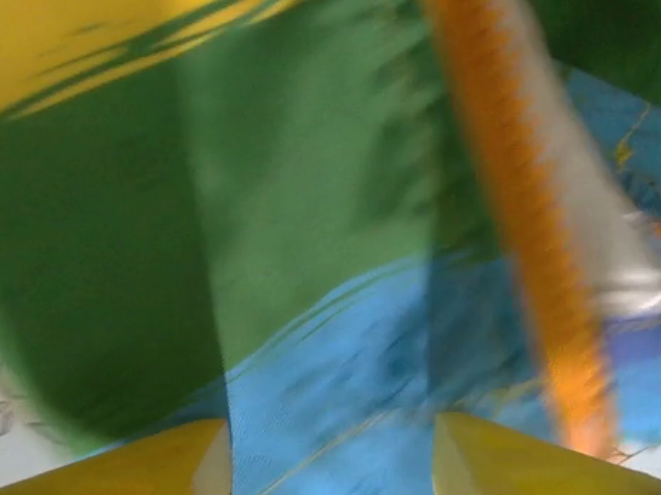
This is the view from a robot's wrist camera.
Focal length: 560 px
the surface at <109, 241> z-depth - 10 cm
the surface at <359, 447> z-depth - 12 cm
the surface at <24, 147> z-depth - 9 cm
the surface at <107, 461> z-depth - 8 cm
